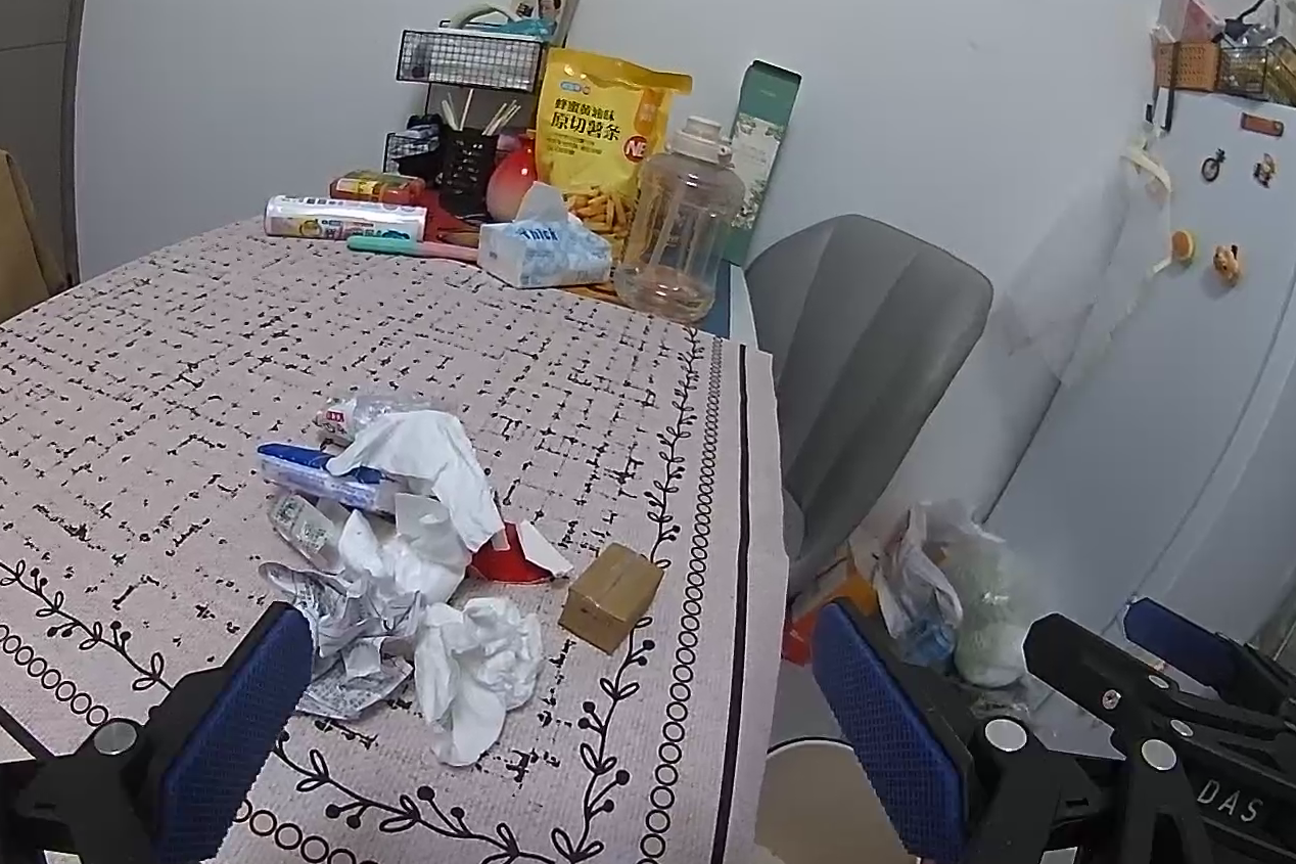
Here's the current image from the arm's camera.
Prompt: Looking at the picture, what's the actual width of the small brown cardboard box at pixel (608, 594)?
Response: 1.4 inches

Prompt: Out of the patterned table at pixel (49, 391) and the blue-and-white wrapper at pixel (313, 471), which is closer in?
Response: the blue-and-white wrapper

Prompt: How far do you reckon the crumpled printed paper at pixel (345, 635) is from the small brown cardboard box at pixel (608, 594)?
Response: 5.0 inches

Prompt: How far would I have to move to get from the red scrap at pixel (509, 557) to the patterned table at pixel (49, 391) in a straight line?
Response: 14.5 inches

